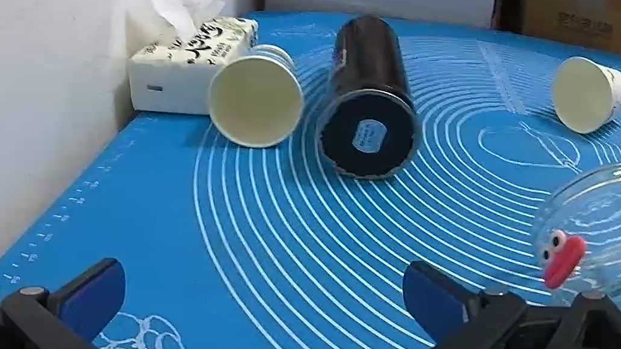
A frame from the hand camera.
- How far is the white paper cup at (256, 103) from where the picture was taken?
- Around 33 cm.
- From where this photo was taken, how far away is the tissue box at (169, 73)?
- Estimated at 37 cm.
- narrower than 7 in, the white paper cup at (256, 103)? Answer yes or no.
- yes
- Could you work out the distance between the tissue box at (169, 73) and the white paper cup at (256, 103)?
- It comes to 9 cm.
